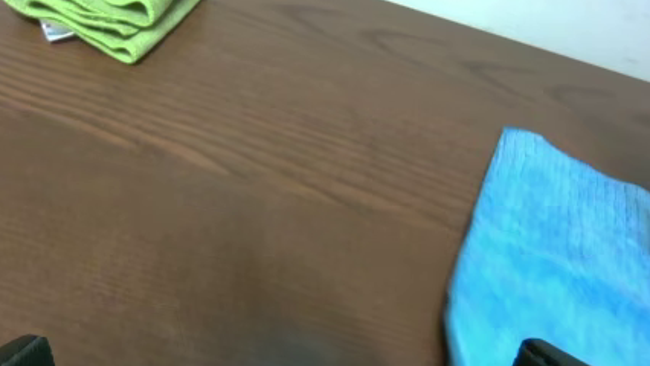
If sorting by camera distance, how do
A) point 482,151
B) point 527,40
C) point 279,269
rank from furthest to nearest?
point 527,40 > point 482,151 > point 279,269

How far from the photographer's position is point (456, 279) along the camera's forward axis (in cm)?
30.9

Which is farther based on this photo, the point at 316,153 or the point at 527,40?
the point at 527,40

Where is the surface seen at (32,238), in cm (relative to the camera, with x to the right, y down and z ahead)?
(-15.0, 2.9, 24.0)

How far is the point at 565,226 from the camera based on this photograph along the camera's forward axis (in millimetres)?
380

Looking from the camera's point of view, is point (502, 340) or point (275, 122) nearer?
point (502, 340)

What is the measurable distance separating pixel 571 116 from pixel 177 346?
17.48 inches

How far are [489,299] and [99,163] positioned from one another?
248 millimetres

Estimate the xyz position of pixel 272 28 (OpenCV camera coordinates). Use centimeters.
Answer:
(-5.0, -14.5, 46.4)

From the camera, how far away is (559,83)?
0.558m

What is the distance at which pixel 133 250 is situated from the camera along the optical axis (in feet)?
0.832

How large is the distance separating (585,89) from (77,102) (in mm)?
515

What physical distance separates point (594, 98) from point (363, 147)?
12.65 inches

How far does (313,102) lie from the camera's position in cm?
39.7

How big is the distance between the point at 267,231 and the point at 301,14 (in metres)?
0.288

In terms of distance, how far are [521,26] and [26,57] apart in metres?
0.535

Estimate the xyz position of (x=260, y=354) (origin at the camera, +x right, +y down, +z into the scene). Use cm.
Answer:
(-3.2, 8.3, 23.6)

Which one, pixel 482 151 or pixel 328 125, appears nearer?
pixel 328 125

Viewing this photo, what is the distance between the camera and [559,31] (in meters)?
0.616

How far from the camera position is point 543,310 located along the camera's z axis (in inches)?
12.36

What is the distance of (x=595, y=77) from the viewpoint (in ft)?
1.967

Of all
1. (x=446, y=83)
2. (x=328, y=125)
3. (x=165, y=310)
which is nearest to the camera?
(x=165, y=310)

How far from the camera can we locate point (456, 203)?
14.28 inches
